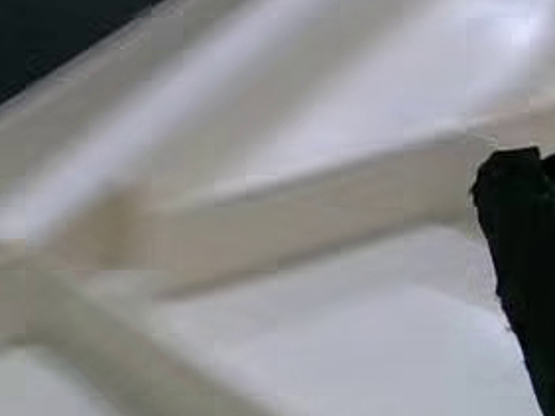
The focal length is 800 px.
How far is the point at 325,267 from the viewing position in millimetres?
250

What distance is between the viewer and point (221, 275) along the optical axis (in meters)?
0.24

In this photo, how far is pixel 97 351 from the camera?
0.21 meters

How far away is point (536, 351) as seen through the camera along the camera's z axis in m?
0.10

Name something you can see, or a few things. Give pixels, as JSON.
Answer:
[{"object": "black cloth", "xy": [16, 16]}]

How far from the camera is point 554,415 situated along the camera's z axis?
9.4cm

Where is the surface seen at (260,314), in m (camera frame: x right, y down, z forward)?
(-0.005, 0.031, 0.238)

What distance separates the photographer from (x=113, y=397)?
21.0cm

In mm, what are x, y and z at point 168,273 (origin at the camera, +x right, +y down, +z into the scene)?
(-34, 20, 245)

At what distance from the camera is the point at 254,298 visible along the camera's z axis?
0.24 meters

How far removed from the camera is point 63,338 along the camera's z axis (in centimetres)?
21.9
